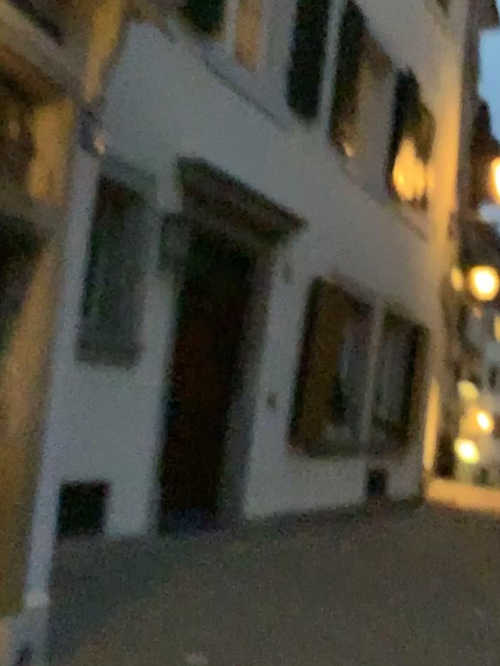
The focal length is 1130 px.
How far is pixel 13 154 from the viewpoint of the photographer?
446 centimetres

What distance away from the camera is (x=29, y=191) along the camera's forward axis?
15.1 ft

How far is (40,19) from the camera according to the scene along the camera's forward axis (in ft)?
14.1

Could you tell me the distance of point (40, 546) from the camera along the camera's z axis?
4733 millimetres

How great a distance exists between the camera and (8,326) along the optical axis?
4663 millimetres
